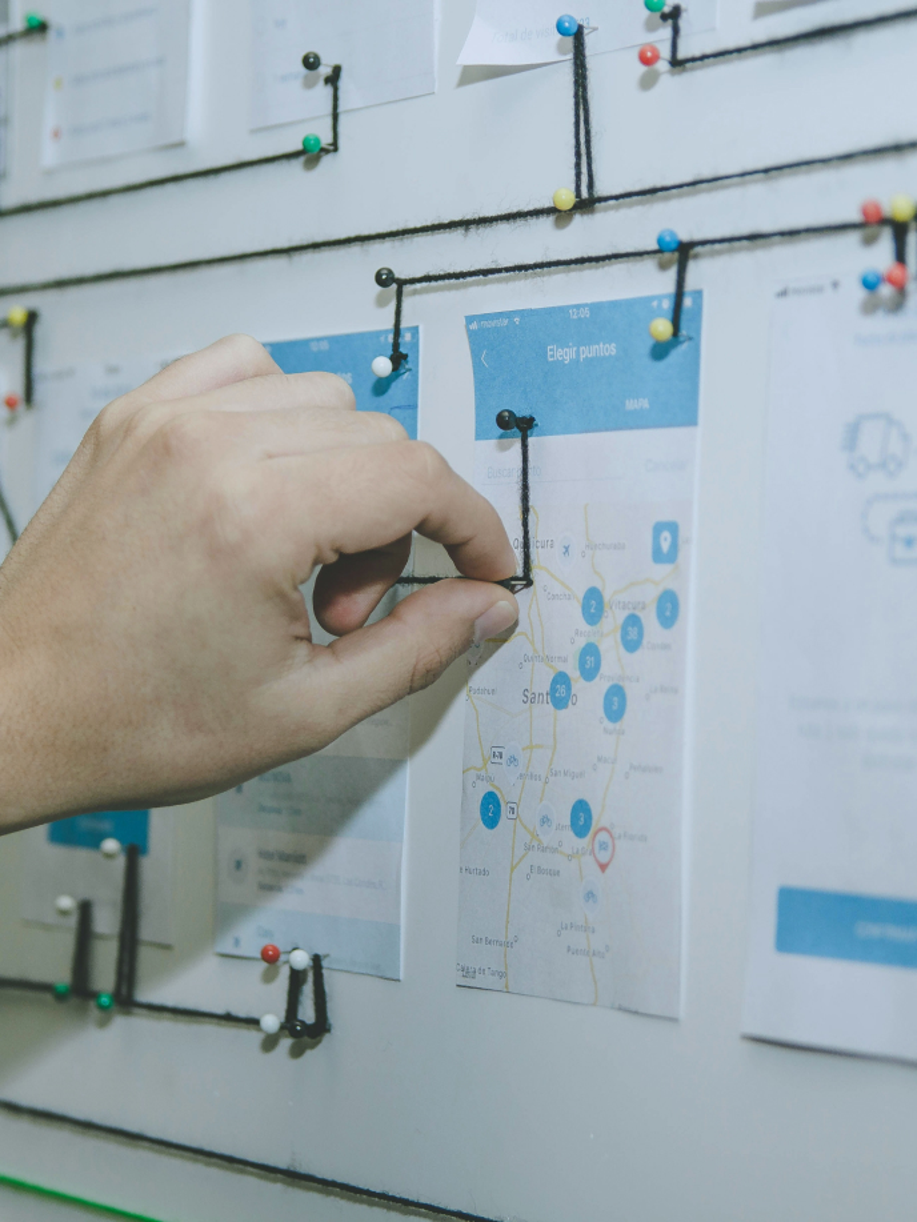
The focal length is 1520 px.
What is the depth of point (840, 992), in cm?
38.1
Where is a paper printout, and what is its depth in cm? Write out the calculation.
Position in the image: (585, 661)
Opposite edges: (569, 997), (596, 304)
Size in the image = sqrt((596 - 569)^2 + (997 - 304)^2) = 694 px
Actual size ≈ 19.0 cm
Depth = focal length * actual size / size in the image = 1520 * 19.0 / 694 = 41.6 cm
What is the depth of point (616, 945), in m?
0.408
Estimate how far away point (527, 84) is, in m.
0.430
